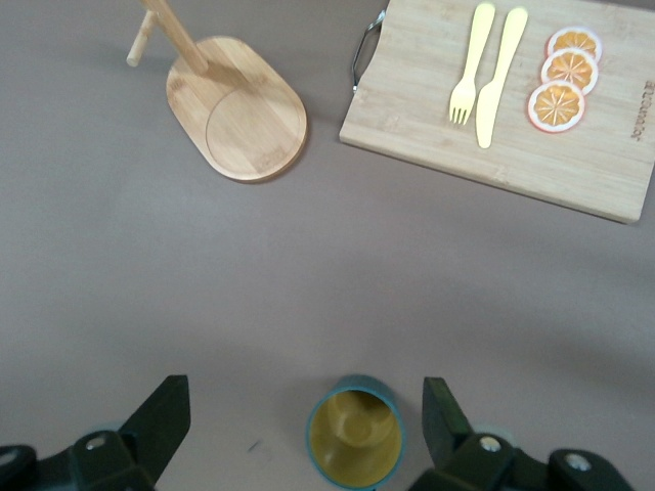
Q: Estimate the camera's range to the cup at pixel (x=356, y=435). Report lengths in cm. Number only.
A: 39.5
Q: How far does the camera sit from the point at (x=598, y=279) in cm? Number only.
A: 41.2
Q: What is the direct line distance between the cup at pixel (x=356, y=435) and the point at (x=587, y=49) in cm? Number only.
A: 48.5
Q: Can you tell how far the point at (x=587, y=49) is from the camera in cm? Number only.
A: 43.6
Q: How much distance separates the camera from the point at (x=208, y=295) in cm? Number only.
A: 46.6
Q: Estimate how far from the lens the point at (x=183, y=250) is. Report lengths in cm. Number only.
A: 48.1
Q: What is the Euclidean distance between the point at (x=66, y=250) and the point at (x=208, y=295) in cm? Number only.
A: 20.4
Q: Give me the depth of the point at (x=66, y=250). Report lengths in cm. Number only.
A: 50.2
